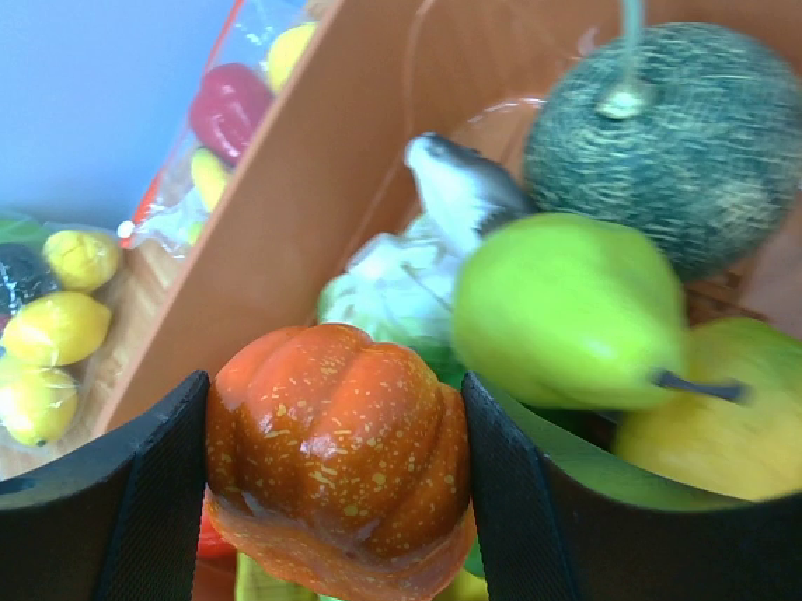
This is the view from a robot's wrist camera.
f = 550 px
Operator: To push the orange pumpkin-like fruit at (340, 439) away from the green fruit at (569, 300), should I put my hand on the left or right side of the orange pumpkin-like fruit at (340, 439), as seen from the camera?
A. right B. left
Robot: A.
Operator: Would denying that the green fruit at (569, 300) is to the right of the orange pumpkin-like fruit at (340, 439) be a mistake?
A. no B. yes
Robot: B.
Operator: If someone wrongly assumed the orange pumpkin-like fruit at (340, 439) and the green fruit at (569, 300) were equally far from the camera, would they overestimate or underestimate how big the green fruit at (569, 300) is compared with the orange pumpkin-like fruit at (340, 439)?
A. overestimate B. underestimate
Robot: B.
